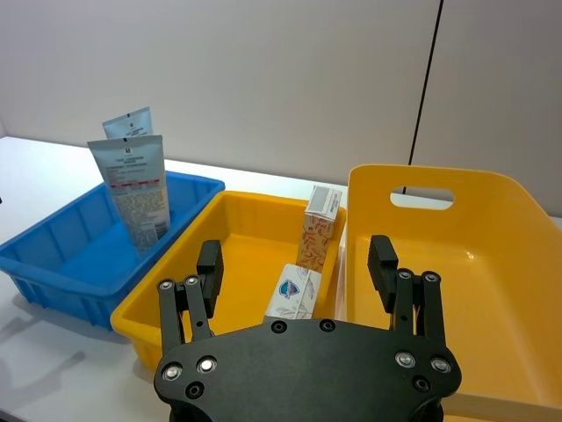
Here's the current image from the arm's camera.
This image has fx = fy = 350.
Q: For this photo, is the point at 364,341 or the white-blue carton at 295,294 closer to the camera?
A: the point at 364,341
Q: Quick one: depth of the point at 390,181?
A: 419 mm
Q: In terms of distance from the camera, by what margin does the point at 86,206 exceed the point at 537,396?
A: 184 mm
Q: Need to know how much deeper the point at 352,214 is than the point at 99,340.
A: 83 mm
